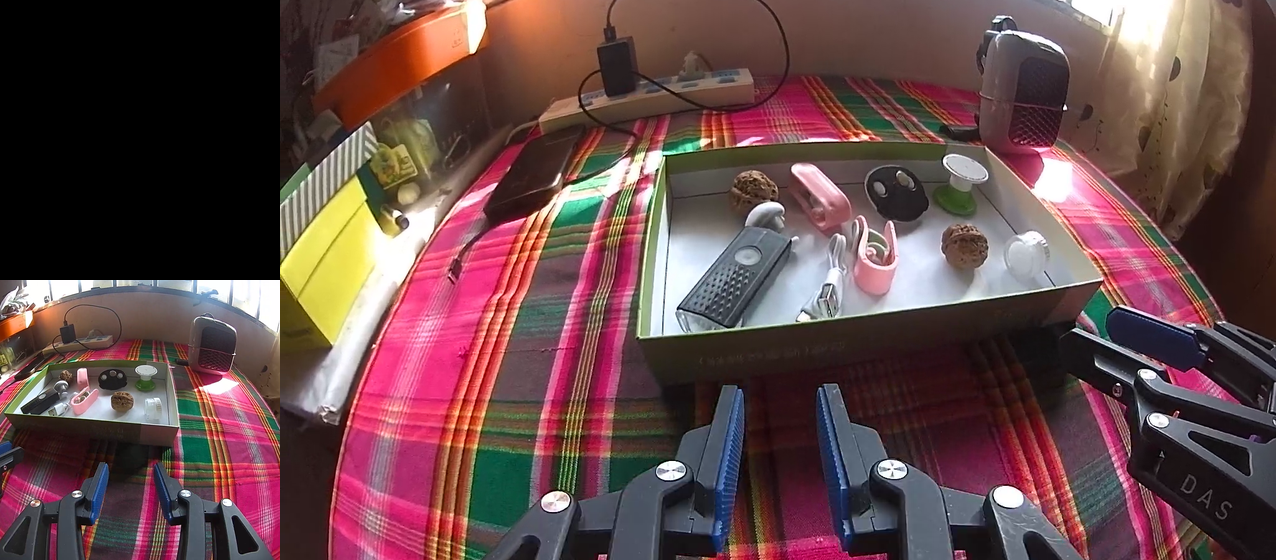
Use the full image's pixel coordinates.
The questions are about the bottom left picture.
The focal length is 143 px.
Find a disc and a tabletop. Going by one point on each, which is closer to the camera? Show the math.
Disc: at (112, 379), depth ≈ 21.9 cm
Tabletop: at (234, 437), depth ≈ 16.5 cm
Compare the depths: 16.5 < 21.9
Answer: tabletop
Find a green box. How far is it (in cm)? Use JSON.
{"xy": [93, 427], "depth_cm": 14.6}
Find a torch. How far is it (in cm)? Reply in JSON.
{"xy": [41, 402], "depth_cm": 18.2}
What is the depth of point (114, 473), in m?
0.141
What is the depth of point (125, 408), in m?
0.183
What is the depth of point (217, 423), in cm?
17.9
